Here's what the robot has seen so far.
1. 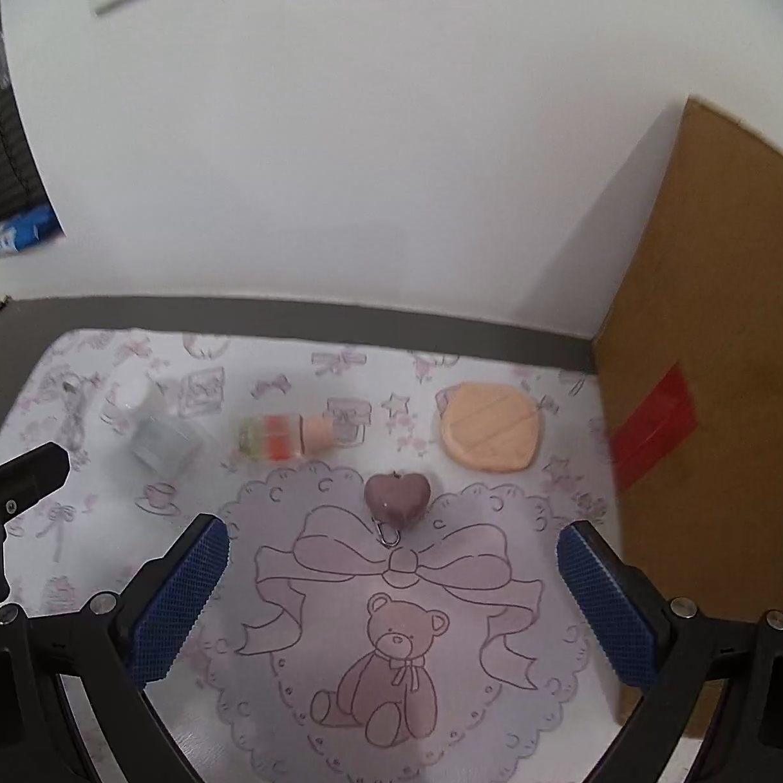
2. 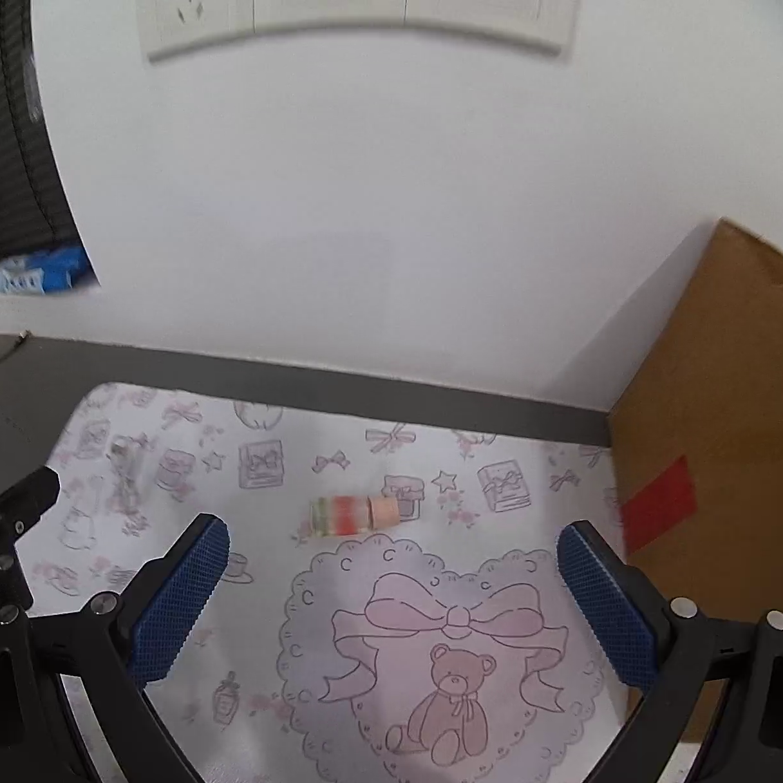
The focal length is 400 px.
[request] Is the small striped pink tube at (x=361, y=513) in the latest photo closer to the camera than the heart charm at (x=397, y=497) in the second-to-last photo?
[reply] No
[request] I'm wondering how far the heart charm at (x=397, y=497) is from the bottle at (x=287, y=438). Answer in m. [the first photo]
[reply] 0.073 m
